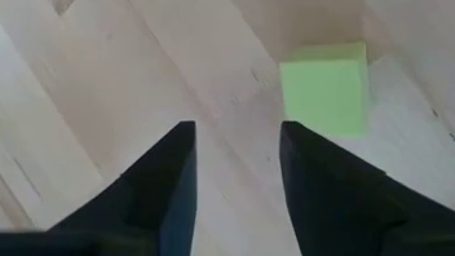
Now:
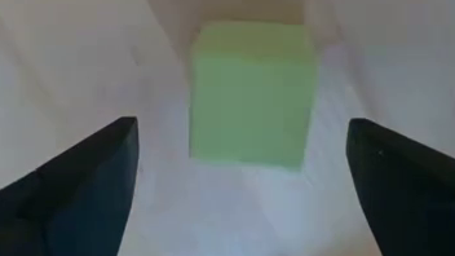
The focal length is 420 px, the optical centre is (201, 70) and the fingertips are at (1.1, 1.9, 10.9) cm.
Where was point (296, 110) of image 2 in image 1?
[357, 95]
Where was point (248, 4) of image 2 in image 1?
[323, 32]
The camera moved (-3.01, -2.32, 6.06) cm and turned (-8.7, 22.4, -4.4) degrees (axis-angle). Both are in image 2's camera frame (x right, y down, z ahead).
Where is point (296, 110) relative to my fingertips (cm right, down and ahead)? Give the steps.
In image 1: (357, 95)
Lens distortion: small
With the camera's turn undone = (357, 95) rotated by (8.7, -22.4, 4.4) degrees = (186, 36)
Parallax in x = 186 − 296 = -110 px
Pixels from centre = 186 − 201 = -15 px
Depth = (focal length × move right − pixels from centre × move ahead) / parallax = (420 × (-3.01) − (-15) × 6.06) / (-110) = (-1264.2 − (-90.9)) / (-110) = -1173.3 / (-110) = 10.7 cm
Right of the camera = (x − centre x) × depth / focal length = (296 − 201) × 10.7 / 420 = 2.4 cm
Down from the camera = (y − centre y) × depth / focal length = (110 − 70) × 10.7 / 420 = 1.0 cm
From the fingertips = (right, down, depth) − fingertips = (2.4, 1.0, 10.7) − (1.1, 1.9, 10.9) = (1.3, -0.9, -0.2) cm
Between the fingers? yes
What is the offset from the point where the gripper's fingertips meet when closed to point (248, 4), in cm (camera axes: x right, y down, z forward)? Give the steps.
In image 1: (323, 32)
Lens distortion: small
With the camera's turn undone = (323, 32) rotated by (8.7, -22.4, 4.4) degrees = (161, -29)
Parallax in x = 161 − 248 = -87 px
Pixels from centre = 161 − 201 = -40 px
Depth = (focal length × move right − pixels from centre × move ahead) / parallax = (420 × (-3.01) − (-40) × 6.06) / (-87) = (-1264.2 − (-242.4)) / (-87) = -1021.8 / (-87) = 11.7 cm
Right of the camera = (x − centre x) × depth / focal length = (248 − 201) × 11.7 / 420 = 1.3 cm
Down from the camera = (y − centre y) × depth / focal length = (4 − 70) × 11.7 / 420 = -1.8 cm
From the fingertips = (right, down, depth) − fingertips = (1.3, -1.8, 11.7) − (1.1, 1.9, 10.9) = (0.2, -3.7, 0.8) cm
Between the fingers? no
